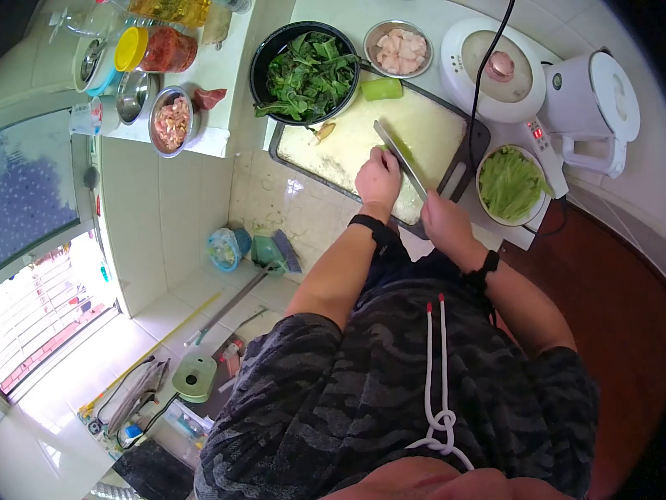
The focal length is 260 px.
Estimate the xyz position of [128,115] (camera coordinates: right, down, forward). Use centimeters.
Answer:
(-48.9, -33.9, 40.8)

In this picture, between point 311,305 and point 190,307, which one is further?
point 190,307

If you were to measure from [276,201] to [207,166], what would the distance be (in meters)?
0.446

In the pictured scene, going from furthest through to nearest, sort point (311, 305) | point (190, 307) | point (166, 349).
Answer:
point (190, 307), point (166, 349), point (311, 305)

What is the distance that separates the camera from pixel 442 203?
40.4 centimetres

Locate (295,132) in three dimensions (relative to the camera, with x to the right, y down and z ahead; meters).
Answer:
(-0.078, -0.262, 0.521)

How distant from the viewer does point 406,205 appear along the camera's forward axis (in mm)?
522

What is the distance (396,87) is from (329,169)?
23.4cm

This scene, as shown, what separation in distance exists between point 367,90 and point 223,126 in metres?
0.283

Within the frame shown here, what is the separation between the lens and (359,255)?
1.286 feet

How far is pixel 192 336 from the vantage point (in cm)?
99.5

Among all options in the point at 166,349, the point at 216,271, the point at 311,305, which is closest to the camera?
the point at 311,305

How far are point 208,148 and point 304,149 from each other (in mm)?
206

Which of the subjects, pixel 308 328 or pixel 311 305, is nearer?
pixel 308 328

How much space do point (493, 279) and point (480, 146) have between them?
262 millimetres

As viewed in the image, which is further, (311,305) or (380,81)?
(380,81)

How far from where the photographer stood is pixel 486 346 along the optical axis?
26.4cm

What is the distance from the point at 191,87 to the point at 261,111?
17.4cm

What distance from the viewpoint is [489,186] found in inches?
15.97

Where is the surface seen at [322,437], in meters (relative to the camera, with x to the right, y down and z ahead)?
(-0.004, 0.155, 0.170)

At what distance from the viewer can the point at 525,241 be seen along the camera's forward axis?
0.460 m

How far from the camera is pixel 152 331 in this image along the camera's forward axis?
943 mm

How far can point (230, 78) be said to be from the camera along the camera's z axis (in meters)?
0.368
